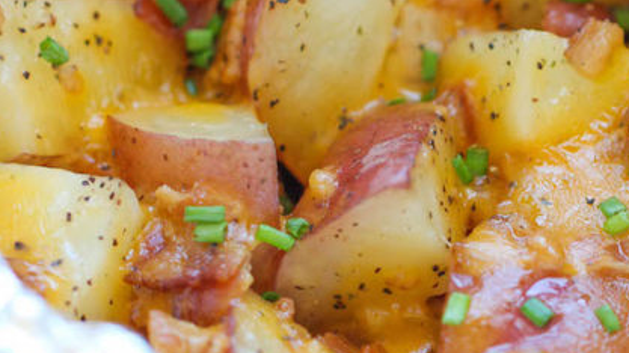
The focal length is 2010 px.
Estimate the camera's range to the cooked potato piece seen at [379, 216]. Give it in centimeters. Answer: 27.3 cm
